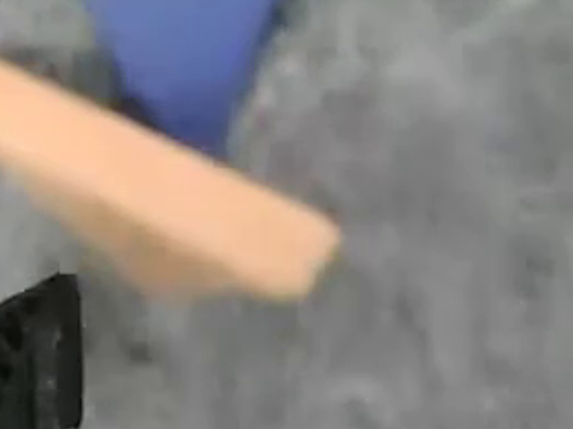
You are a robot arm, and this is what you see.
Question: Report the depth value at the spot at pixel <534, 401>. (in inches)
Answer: 5.5 in

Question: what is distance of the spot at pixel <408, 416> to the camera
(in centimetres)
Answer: 13.6 cm

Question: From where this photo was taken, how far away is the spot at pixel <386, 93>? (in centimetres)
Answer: 11.8 cm

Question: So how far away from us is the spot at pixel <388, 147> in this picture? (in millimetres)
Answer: 121 mm

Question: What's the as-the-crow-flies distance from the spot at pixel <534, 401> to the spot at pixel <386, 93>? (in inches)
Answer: 1.9 in

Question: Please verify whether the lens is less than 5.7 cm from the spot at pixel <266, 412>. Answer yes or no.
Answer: No

